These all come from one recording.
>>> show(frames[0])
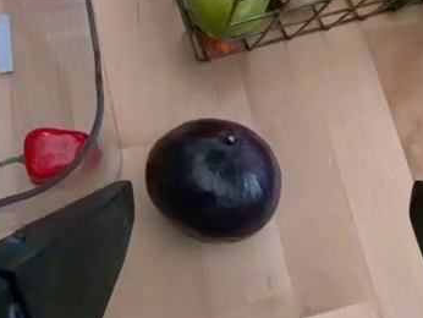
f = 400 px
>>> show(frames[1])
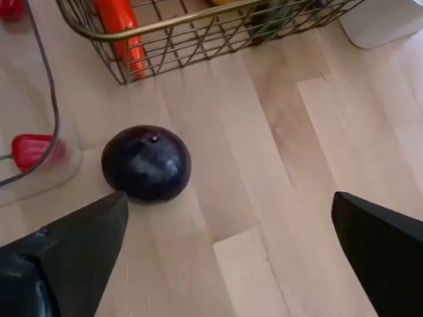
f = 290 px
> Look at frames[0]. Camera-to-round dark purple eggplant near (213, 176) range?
185 mm
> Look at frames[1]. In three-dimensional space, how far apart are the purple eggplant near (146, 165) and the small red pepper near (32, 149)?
91 mm
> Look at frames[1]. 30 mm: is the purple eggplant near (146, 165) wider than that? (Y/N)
Y
